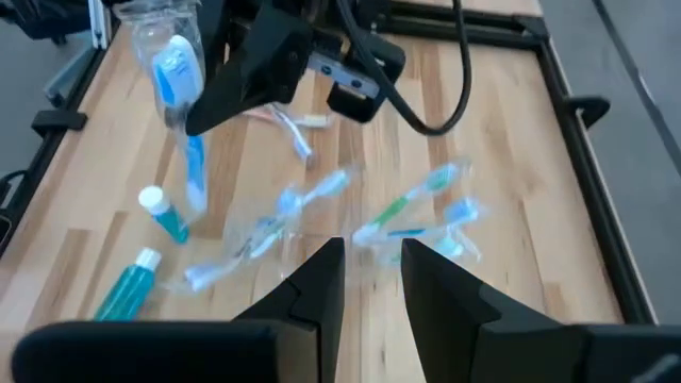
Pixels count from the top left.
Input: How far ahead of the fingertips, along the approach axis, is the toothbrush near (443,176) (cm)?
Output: 16.8cm.
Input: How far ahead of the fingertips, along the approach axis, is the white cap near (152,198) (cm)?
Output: 20.8cm.
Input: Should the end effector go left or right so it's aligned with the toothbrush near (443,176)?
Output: Right.
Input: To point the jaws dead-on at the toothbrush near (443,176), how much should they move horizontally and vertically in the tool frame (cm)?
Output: Right: 7.1cm, down: 2.9cm.
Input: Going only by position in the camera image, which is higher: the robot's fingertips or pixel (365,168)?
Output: Pixel (365,168).
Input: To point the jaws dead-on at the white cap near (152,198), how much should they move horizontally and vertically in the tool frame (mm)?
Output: Left: 190mm, down: 64mm.
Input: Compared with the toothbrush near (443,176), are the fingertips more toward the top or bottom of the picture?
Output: Bottom.
